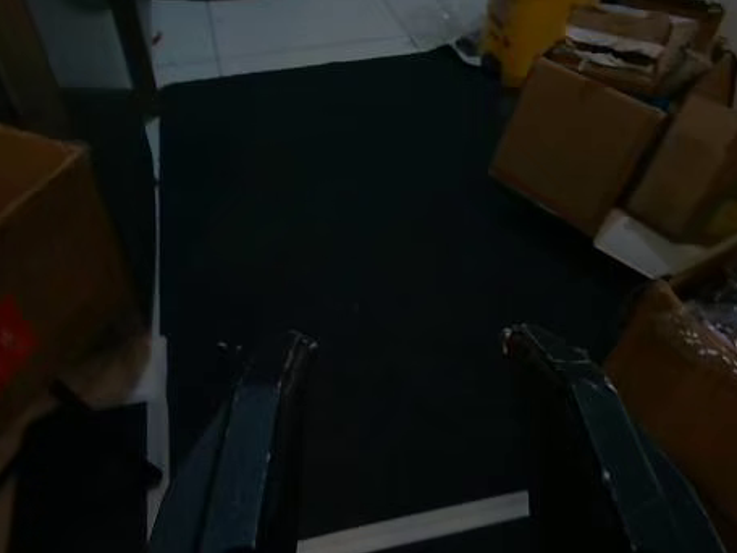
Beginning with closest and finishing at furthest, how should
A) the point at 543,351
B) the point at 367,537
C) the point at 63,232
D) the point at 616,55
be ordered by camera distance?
the point at 543,351 → the point at 63,232 → the point at 367,537 → the point at 616,55

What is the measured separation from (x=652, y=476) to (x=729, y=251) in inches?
32.43

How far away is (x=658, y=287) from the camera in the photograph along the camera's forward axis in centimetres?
74.8

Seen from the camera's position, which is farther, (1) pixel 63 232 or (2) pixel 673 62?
(2) pixel 673 62

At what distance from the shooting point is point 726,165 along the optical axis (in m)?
1.001

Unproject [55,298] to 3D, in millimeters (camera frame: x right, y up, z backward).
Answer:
(-269, -19, -575)

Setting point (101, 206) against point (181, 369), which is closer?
point (101, 206)

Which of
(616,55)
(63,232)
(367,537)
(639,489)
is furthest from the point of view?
(616,55)

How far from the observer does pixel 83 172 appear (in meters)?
0.561

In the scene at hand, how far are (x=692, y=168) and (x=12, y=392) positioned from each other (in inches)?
37.98

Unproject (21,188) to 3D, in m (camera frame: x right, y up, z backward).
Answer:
(-0.324, 0.082, -0.623)

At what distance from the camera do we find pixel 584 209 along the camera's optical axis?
3.872 feet

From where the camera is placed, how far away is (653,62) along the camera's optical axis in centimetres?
107.6

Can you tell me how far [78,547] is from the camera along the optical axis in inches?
34.93

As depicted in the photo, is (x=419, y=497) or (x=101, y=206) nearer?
(x=101, y=206)

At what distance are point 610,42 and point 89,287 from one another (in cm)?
92.4

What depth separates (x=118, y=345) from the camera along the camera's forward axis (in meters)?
1.091

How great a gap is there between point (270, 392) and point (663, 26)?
46.26 inches

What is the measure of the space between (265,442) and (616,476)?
1.52 inches

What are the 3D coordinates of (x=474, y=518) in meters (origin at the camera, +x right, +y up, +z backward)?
(0.142, -0.322, -0.899)

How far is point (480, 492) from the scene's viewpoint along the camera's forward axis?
0.927 meters

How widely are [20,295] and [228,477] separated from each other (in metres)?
0.530

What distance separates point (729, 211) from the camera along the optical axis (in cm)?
105.0
